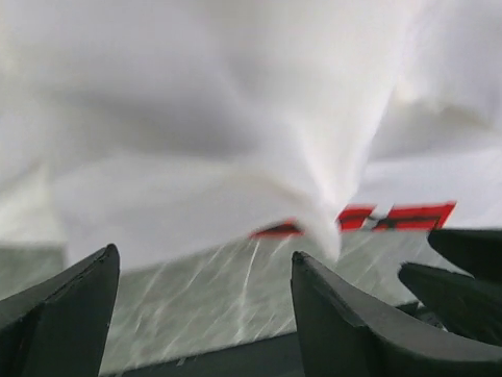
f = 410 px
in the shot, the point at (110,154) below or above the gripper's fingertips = above
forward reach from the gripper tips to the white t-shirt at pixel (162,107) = 8.0 cm
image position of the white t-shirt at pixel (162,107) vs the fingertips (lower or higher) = higher
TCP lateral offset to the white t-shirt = left 2.3 cm
